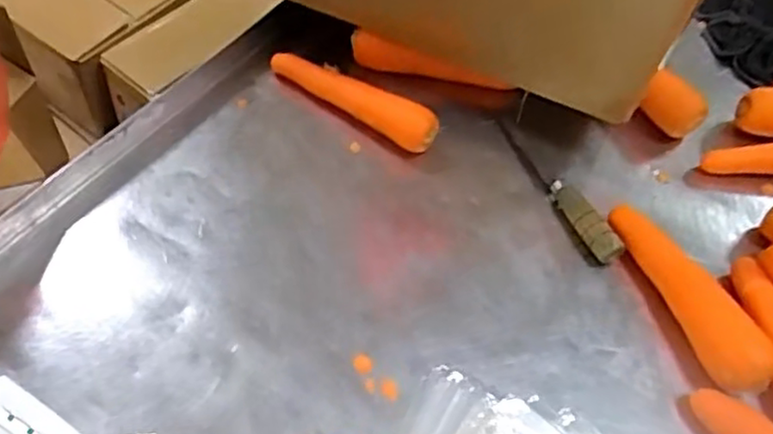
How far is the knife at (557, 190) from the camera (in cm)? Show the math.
Opposite edges: (502, 117), (609, 266)
True span parallel to the image plane ≈ 18.4 cm
Span in pixels = sqrt((609 - 502)^2 + (266 - 117)^2) = 183 px
Focal length ≈ 680 px
Distance = focal length * true span / span in pixels = 680 * 18.4 / 183 = 68.4 cm
